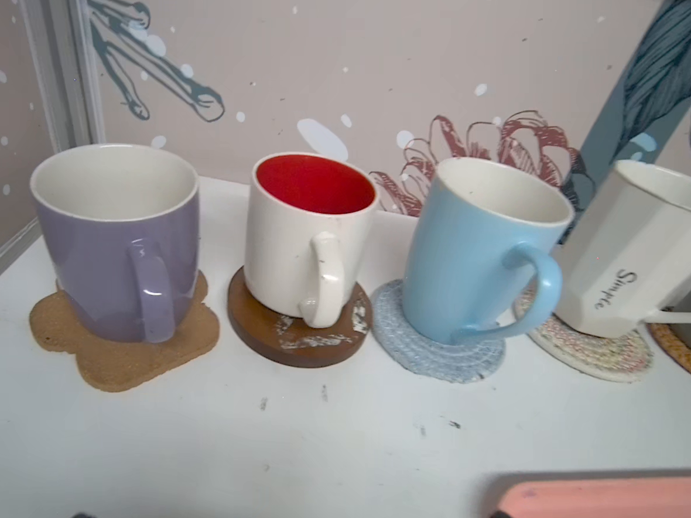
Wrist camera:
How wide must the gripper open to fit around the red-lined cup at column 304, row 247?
about 3.0 in
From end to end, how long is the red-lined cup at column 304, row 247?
about 4.3 in
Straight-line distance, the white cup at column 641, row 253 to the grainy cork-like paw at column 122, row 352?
about 13.6 in
